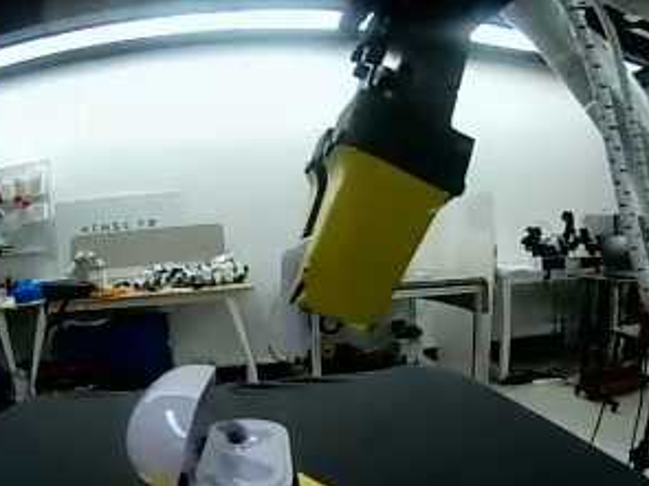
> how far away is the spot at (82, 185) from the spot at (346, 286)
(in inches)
roughly 128.0 in
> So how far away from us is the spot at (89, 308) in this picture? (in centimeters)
roughly 249.7 cm
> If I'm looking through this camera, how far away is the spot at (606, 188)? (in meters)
roughly 3.574 m
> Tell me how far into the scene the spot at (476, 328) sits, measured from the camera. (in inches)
roughly 99.0 in
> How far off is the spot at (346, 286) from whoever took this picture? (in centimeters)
roughly 10.1 cm
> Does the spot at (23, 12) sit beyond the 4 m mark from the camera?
no
